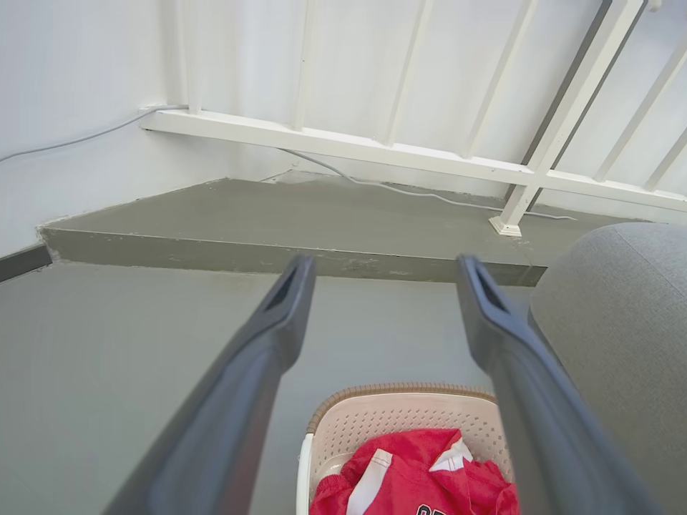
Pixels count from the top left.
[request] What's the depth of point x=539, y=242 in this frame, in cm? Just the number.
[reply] 90.3
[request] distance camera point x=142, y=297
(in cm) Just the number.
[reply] 63.9
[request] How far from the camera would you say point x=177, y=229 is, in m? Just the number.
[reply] 0.683
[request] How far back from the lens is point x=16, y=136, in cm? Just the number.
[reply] 50.9
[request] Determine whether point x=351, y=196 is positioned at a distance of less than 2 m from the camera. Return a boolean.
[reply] true
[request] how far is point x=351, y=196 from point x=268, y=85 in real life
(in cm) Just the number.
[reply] 31.9
